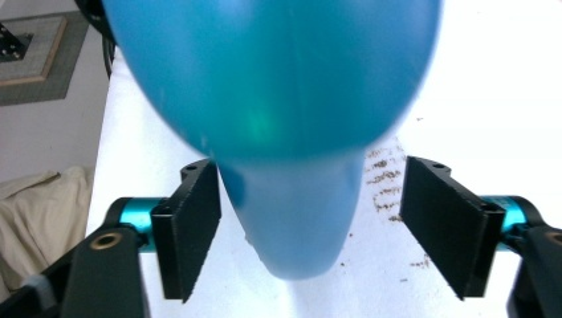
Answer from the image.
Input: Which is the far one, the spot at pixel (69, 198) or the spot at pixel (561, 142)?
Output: The spot at pixel (69, 198)
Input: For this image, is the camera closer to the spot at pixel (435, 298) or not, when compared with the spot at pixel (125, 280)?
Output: No
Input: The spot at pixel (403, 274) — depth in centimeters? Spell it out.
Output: Nineteen centimetres
